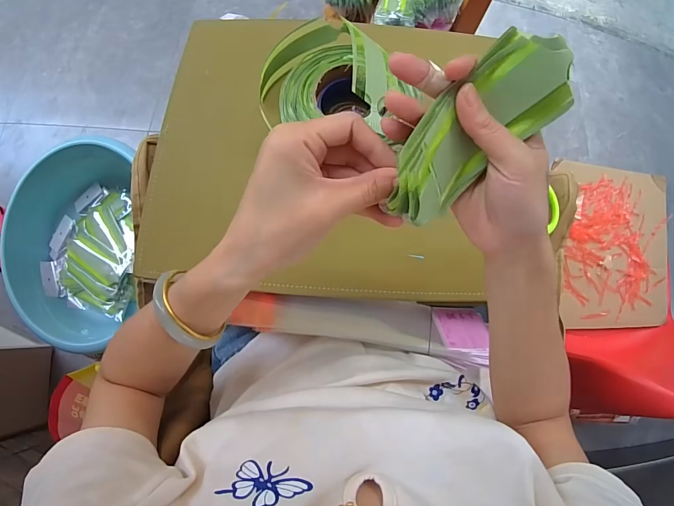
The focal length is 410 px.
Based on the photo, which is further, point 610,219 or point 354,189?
point 610,219

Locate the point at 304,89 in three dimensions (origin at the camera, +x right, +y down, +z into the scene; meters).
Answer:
(-0.033, -0.163, 0.388)

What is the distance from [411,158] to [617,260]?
62.0cm

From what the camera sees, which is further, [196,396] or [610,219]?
[610,219]

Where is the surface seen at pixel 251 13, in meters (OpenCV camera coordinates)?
(-0.249, -0.680, 1.018)

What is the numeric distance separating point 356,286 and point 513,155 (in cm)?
24.2

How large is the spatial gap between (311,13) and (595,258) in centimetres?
97.2

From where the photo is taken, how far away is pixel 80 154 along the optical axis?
646 mm

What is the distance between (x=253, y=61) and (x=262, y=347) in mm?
341

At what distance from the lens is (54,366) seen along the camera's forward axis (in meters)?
0.854

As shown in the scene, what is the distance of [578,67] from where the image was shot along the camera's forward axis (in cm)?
102.4

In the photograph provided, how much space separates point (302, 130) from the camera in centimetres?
21.1

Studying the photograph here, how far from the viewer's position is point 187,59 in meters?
0.451

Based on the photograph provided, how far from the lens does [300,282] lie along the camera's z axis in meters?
0.410

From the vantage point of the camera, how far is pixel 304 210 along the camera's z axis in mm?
216

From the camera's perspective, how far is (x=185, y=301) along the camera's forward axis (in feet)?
0.812

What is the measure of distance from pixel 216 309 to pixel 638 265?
725mm

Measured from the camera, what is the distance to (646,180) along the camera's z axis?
2.008ft

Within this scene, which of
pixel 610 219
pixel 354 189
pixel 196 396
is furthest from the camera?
pixel 610 219

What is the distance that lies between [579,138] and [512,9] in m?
0.473

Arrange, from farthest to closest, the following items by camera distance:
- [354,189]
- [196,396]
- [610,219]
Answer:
1. [610,219]
2. [196,396]
3. [354,189]

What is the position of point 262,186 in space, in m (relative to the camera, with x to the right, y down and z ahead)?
(-0.040, -0.035, 0.214)
